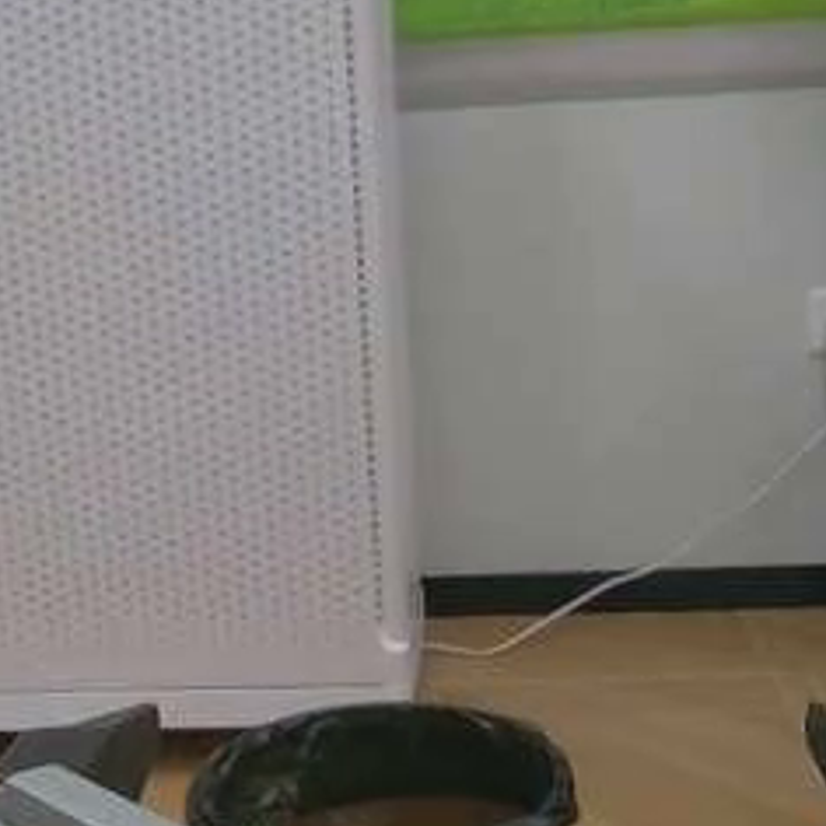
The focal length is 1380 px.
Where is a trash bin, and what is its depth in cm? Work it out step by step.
Location: (358, 778)
Opposite edges: (197, 777), (572, 777)
Apparent span = 572 - 197 = 375 px
Real span ≈ 23.8 cm
Depth = focal length * real span / apparent span = 1380 * 23.8 / 375 = 87.6 cm
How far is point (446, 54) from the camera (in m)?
1.76
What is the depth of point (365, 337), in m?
1.35
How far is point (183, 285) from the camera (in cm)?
134.3
